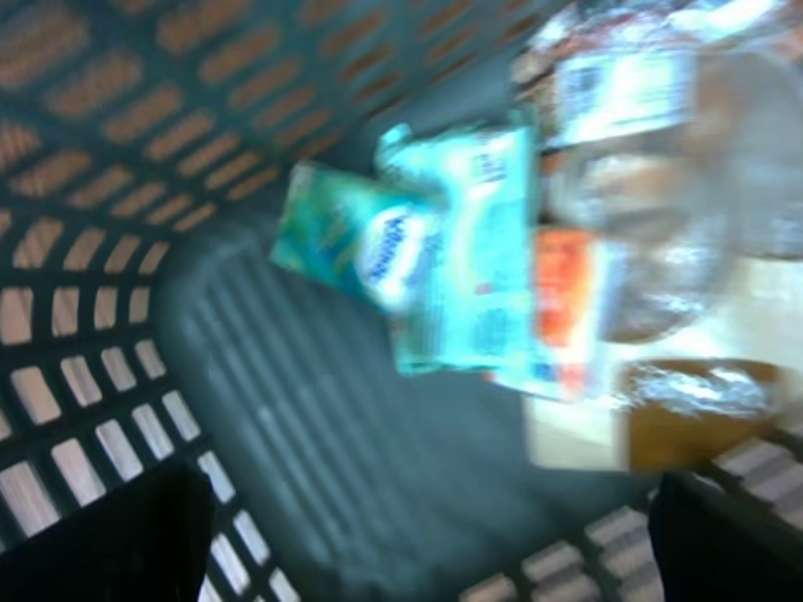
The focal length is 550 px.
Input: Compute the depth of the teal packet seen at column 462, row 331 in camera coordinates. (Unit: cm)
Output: roughly 24.4cm
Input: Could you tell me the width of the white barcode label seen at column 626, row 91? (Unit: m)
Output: roughly 0.035m
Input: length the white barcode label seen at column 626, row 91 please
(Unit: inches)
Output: roughly 2.2in
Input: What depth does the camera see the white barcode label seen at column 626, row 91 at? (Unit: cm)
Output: roughly 23.8cm
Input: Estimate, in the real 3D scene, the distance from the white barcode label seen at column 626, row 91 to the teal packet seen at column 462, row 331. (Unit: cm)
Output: roughly 12.9cm
